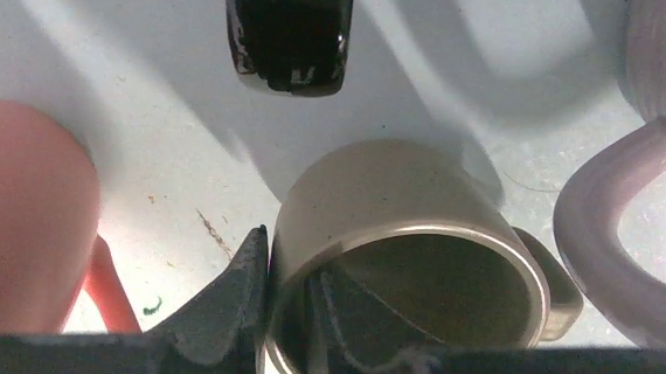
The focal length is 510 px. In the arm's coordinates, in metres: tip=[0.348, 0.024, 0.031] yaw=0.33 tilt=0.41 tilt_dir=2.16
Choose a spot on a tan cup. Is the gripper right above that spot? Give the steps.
Tan cup: at (386, 213)
Spot straight below the gripper: (287, 242)
Offset right in the picture ≈ 0.024 m
Offset up in the picture ≈ 0.031 m
Picture right, in the arm's axes = (cos(yaw), sin(yaw)) = (cos(0.33), sin(0.33)) = (0.946, 0.324)
Picture up, in the arm's axes = (-sin(yaw), cos(yaw)) = (-0.324, 0.946)
Move = offset right · picture right + offset up · picture up = 0.024 · (0.946, 0.324) + 0.031 · (-0.324, 0.946) = (0.013, 0.037) m
Goal = tip + move = (0.348, 0.024) + (0.013, 0.037) = (0.361, 0.061) m
Length of the move = √(0.013² + 0.037²) = 0.039 m
Lined up (within 0.02 m)? 0.039 ≥ 0.02, so no
